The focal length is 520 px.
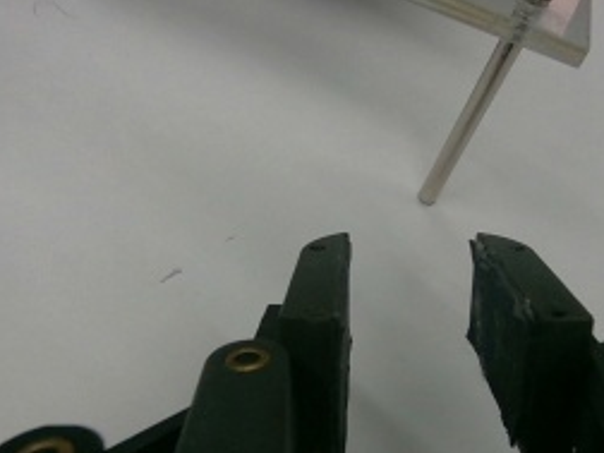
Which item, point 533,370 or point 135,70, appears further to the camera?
point 135,70

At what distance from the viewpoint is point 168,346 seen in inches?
5.34

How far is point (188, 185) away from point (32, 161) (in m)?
0.045

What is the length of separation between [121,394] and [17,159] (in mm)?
79

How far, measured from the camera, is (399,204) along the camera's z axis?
0.165 m

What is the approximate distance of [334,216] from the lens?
6.32 inches

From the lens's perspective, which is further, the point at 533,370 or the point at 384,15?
the point at 384,15

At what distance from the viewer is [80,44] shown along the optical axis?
0.191 meters

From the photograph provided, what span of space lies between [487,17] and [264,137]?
3.36 inches

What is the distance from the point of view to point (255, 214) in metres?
0.159

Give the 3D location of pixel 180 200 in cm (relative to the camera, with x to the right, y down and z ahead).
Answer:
(-3.5, -0.8, 16.0)

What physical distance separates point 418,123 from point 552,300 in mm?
121

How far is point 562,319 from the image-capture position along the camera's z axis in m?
0.069

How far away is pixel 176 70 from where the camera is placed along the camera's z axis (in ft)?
0.618

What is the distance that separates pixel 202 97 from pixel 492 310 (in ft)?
0.426

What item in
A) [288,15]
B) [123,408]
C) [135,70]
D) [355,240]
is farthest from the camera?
[288,15]

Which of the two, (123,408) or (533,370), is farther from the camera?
(123,408)

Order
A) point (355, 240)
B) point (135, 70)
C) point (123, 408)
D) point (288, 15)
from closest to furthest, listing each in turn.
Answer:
point (123, 408) < point (355, 240) < point (135, 70) < point (288, 15)

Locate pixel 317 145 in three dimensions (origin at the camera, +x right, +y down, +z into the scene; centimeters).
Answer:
(0.6, -2.7, 17.6)

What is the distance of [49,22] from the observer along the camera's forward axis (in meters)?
0.195

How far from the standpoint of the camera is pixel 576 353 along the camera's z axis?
69mm

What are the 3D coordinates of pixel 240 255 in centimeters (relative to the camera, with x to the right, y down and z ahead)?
(-1.7, 0.8, 15.1)
